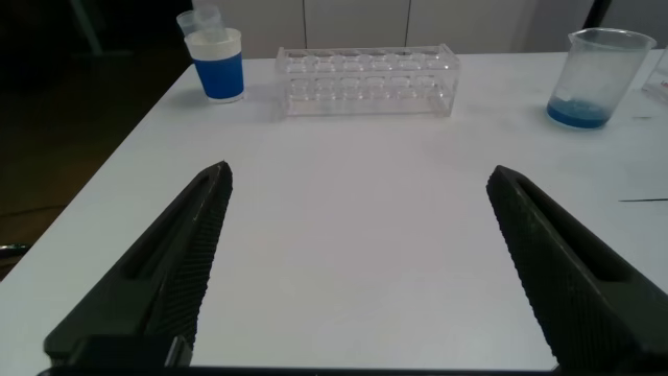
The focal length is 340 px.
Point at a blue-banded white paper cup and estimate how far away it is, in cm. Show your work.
Pixel: (216, 56)
Endpoints: (213, 43), (219, 102)
Apparent size = sqrt((219 - 213)**2 + (102 - 43)**2) = 59 px
Actual size ~ 8.5 cm
Depth = focal length * actual size / apparent size = 340 * 8.5 / 59 = 49.0 cm
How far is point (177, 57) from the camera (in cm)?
282.2
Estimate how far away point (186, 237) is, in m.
0.084
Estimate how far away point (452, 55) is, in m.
0.435
